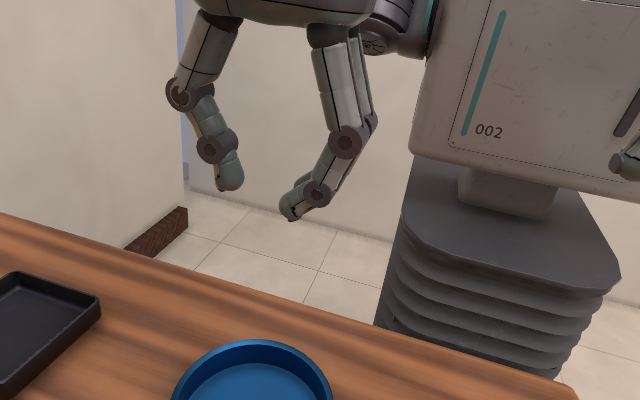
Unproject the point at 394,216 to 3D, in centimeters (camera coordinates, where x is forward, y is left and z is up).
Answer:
(205.2, -37.7, -8.3)

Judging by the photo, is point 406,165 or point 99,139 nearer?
point 99,139

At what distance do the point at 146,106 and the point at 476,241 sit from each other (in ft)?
4.63

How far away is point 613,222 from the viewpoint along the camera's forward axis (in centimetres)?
176.4

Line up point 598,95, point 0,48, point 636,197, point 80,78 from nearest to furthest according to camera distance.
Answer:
point 598,95
point 636,197
point 0,48
point 80,78

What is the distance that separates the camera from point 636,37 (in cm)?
43.9

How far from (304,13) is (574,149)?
1.617ft

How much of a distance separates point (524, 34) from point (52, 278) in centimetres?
66.8

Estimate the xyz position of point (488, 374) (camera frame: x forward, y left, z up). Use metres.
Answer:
(0.491, -0.204, -0.211)

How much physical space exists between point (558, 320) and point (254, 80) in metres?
1.69

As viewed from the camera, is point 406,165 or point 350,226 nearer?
point 406,165

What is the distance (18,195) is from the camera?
115.0 centimetres

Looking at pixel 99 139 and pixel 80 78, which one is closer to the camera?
pixel 80 78

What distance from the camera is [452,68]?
0.52m

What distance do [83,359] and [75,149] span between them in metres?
1.06

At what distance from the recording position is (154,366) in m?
0.45

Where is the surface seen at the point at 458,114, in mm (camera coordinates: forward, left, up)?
(549, -187, 116)

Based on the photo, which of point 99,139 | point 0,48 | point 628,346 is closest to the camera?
point 0,48

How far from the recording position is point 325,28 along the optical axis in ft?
0.58

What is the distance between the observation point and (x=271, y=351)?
0.45 metres

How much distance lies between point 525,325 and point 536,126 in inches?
10.99

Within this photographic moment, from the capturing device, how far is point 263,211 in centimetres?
225.3

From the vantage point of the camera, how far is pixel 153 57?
1.56 m
